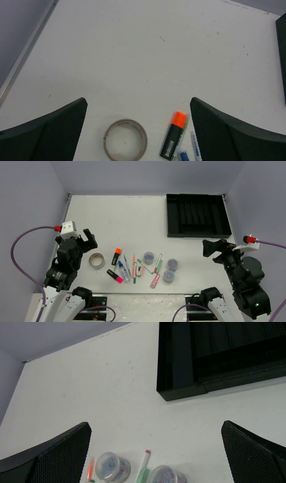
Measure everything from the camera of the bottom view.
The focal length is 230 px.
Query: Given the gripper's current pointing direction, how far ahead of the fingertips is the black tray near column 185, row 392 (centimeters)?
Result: About 24.9 centimeters.
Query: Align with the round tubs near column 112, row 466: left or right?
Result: The round tubs near column 112, row 466? left.
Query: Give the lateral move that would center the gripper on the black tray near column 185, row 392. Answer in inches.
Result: Close to 2.5 inches right.
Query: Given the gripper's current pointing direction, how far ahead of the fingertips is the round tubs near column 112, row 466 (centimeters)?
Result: Estimated 10.5 centimeters.
